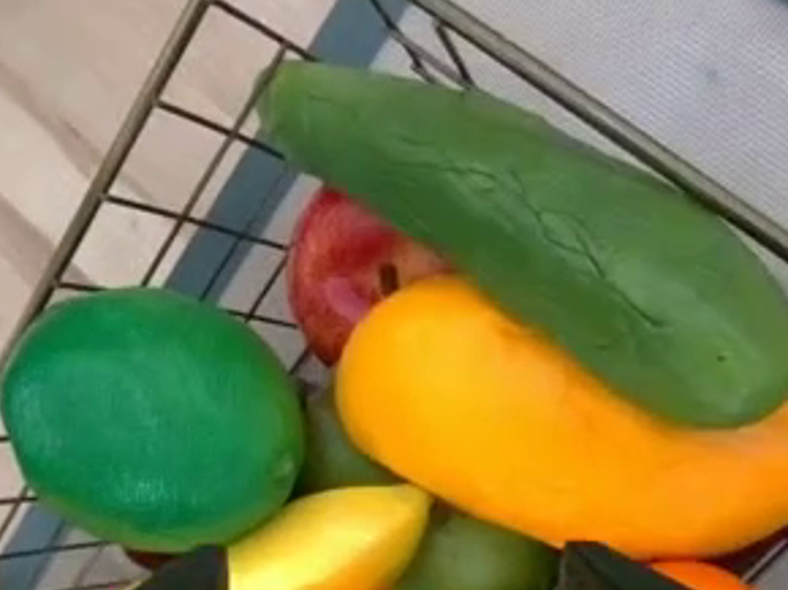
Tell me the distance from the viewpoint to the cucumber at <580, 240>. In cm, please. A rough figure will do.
17 cm

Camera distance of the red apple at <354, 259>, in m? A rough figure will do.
0.26 m

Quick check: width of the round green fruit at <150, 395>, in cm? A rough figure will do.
8 cm

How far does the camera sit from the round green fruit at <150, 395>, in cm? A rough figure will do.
21 cm

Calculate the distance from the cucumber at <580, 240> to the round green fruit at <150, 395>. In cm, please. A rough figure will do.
11 cm

